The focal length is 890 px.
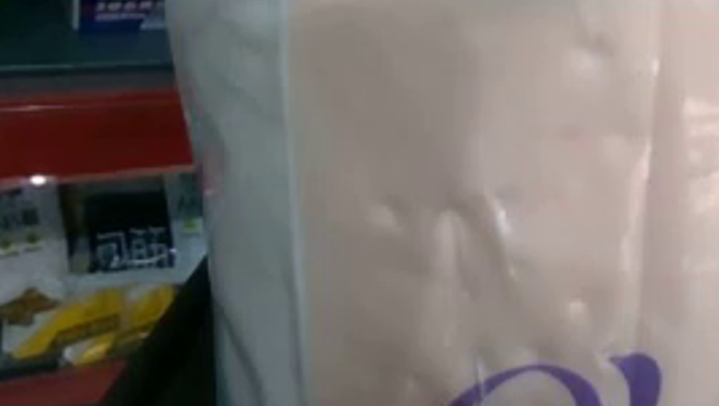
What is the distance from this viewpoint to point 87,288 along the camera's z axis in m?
0.653

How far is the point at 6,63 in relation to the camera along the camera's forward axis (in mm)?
337

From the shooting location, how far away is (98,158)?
0.358m

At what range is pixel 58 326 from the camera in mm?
673

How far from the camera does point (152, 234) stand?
0.652 metres

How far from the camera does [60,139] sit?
1.140 ft

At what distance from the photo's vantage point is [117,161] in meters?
0.362

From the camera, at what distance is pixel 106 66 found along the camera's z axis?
0.348 m
